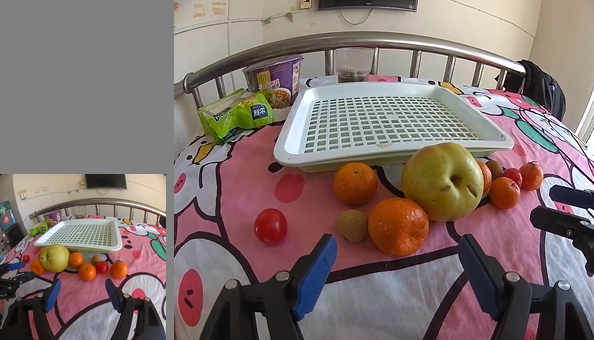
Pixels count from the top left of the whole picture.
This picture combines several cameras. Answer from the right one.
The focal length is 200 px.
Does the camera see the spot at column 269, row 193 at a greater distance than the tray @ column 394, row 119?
no

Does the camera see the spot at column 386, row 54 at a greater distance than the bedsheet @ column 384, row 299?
yes

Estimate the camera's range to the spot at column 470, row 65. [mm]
~1570 millimetres

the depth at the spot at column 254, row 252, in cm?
~13.2 centimetres

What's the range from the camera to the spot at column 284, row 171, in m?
~0.211 metres

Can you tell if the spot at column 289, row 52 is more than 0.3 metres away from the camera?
yes

